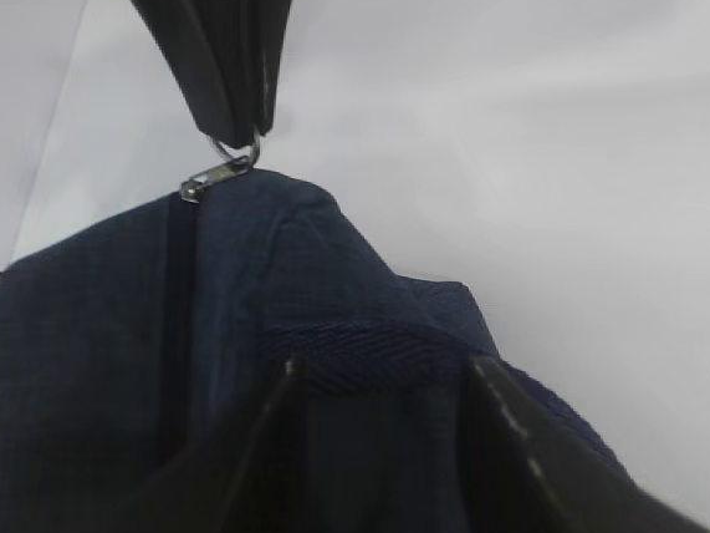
Q: Tell me the distance from the viewpoint to pixel (501,492). Give it in centimetres.
A: Roughly 8.9 cm
Q: Which is closer to the camera if you compare pixel (88,158) and pixel (516,259)?
A: Pixel (516,259)
Q: Is it the case that pixel (10,197) is closer to the camera than pixel (358,125)? True or false?
A: False
Q: Quick check: how far is pixel (358,125) from pixel (501,492) in centimetres?
A: Roughly 29.0 cm
